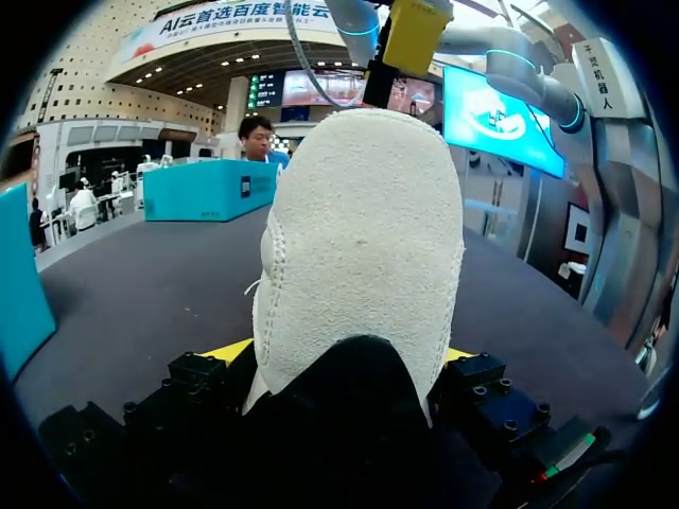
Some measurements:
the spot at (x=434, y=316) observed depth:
6 cm
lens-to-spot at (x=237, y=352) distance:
8 cm
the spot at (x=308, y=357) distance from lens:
6 cm
